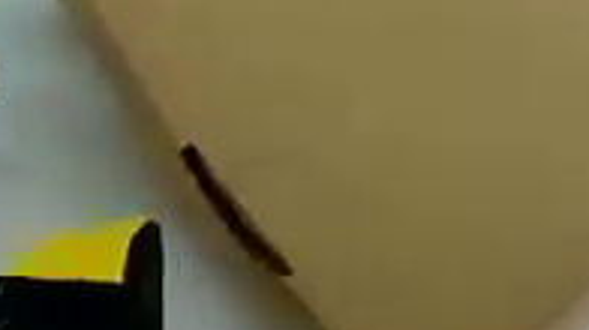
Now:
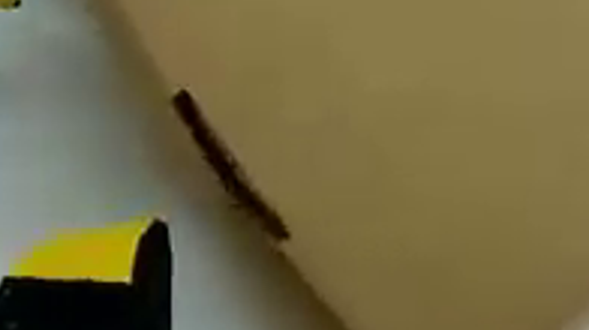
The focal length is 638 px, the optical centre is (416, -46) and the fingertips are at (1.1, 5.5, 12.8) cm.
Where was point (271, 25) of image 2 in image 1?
[267, 79]
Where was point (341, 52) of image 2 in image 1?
[332, 103]
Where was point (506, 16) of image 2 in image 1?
[480, 65]
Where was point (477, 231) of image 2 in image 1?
[454, 259]
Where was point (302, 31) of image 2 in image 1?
[295, 84]
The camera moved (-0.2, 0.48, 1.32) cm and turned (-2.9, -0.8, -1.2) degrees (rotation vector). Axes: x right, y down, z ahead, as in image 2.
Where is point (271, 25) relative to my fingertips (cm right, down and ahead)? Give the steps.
Same point in image 1: (267, 79)
Lens distortion: too large to triangulate
Estimated depth ≈ 13.8 cm
Right of the camera = (x − centre x) × depth ÷ focal length = (271 − 416) × 13.8 ÷ 638 = -3.1 cm
Down from the camera = (y − centre y) × depth ÷ focal length = (25 − (-46)) × 13.8 ÷ 638 = 1.5 cm
Offset = (right, down, depth) − fingertips = (-3.1, 1.5, 13.8) − (1.1, 5.5, 12.8) = (-4.2, -4.0, 1.0) cm
Between the fingers? no
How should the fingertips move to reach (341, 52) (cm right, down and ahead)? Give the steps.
Same point in image 1: (332, 103)
Lens distortion: too large to triangulate
Estimated depth ≈ 13.3 cm
Right of the camera = (x − centre x) × depth ÷ focal length = (341 − 416) × 13.3 ÷ 638 = -1.6 cm
Down from the camera = (y − centre y) × depth ÷ focal length = (52 − (-46)) × 13.3 ÷ 638 = 2.0 cm
Offset = (right, down, depth) − fingertips = (-1.6, 2.0, 13.3) − (1.1, 5.5, 12.8) = (-2.7, -3.5, 0.5) cm
Between the fingers? no
